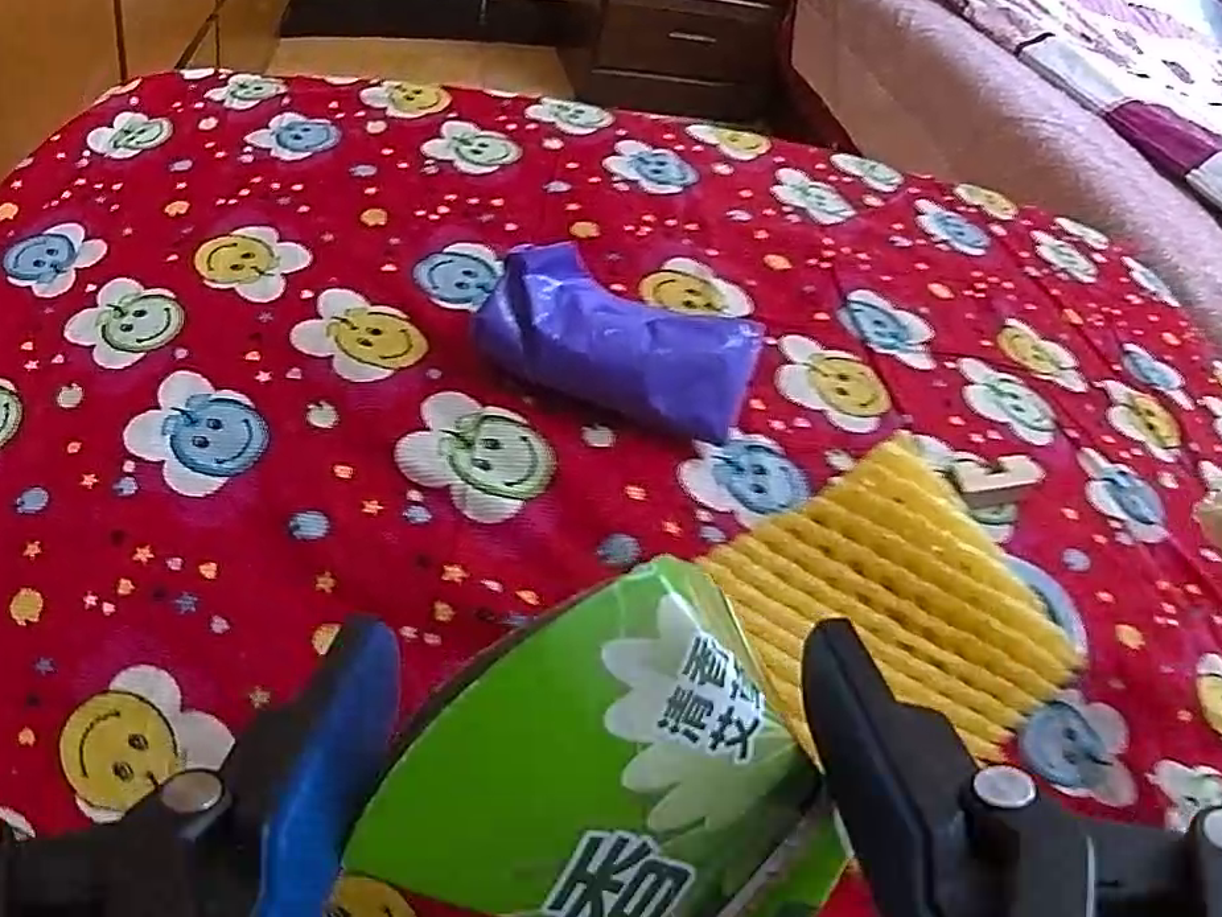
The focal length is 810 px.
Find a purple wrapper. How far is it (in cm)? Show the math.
Pixel: (620, 342)
Endpoints: (488, 287), (745, 399)
Size in the image = √((745 - 488)² + (399 - 287)²) = 280 px
Actual size ≈ 7.5 cm
Distance = focal length · actual size / size in the image = 810 · 7.5 / 280 = 21.7 cm
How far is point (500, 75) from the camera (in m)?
1.66
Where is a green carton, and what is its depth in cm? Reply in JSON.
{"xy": [593, 792], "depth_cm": 8.8}
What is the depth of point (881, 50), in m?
1.24
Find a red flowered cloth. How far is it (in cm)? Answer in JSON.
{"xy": [157, 475], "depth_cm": 18.0}
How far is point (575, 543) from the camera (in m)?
0.19
